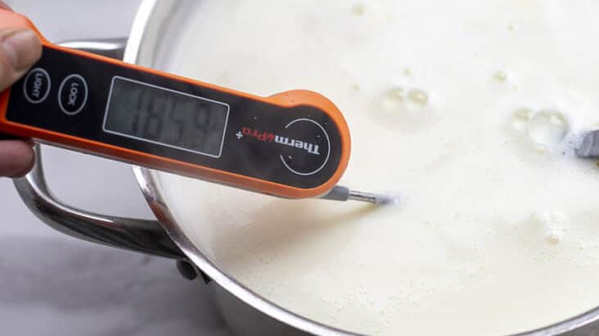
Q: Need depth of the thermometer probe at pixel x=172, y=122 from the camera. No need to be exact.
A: about 50 cm
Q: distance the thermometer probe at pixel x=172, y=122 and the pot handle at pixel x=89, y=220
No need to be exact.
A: about 7 cm
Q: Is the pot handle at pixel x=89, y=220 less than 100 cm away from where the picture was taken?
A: yep
